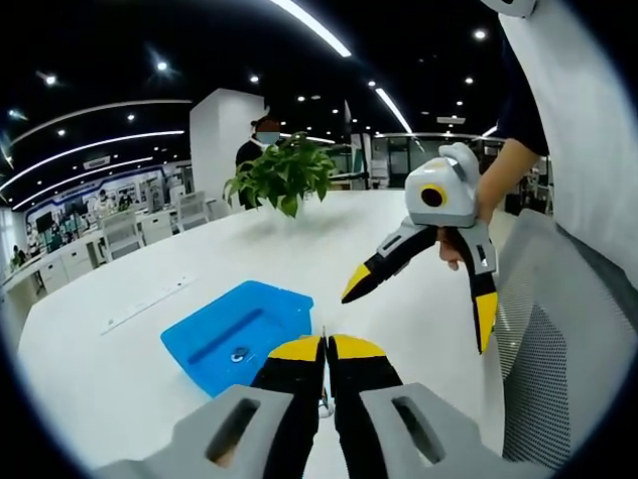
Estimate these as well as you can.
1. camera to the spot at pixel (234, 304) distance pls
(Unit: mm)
About 282 millimeters from the camera.
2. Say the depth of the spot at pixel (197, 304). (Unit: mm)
Around 337 millimeters.
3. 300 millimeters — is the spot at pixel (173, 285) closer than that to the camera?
nope
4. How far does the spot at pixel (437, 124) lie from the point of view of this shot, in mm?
About 4434 millimeters from the camera.
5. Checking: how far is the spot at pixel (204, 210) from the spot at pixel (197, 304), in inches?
Just about 107.3 inches.
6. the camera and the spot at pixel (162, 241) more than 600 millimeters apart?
yep
